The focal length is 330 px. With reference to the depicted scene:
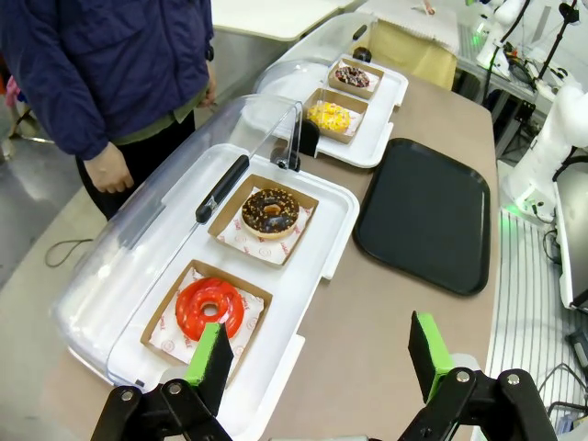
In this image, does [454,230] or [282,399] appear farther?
[454,230]

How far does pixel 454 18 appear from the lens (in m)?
1.593

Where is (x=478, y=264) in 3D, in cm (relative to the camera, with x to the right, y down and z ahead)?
(33.2, 5.0, 55.9)

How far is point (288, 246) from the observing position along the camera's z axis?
526 millimetres

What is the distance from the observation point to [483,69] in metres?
1.315

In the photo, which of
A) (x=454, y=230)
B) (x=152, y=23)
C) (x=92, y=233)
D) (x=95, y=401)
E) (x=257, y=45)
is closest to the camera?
(x=95, y=401)

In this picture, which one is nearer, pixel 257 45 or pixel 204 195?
pixel 204 195

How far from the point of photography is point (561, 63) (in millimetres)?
1644

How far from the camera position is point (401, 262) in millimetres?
537

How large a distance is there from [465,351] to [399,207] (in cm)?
28.9

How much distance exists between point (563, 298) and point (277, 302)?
73.6 centimetres

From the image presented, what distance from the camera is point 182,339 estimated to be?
16.23 inches

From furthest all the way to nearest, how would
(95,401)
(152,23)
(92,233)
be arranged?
(92,233)
(152,23)
(95,401)

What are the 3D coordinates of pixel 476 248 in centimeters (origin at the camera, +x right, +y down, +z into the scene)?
(33.8, 2.1, 57.9)

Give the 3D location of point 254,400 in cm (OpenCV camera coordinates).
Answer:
(-5.8, 20.8, 38.7)

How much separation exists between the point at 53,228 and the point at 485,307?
6.409 ft

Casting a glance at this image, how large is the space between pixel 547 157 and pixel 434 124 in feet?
1.215

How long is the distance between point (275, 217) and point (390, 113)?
0.431 m

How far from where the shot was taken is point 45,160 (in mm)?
1743

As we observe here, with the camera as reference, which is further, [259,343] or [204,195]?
[204,195]

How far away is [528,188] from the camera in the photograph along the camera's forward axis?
2.747ft

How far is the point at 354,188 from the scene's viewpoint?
2.052 feet

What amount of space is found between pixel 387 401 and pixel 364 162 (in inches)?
17.40
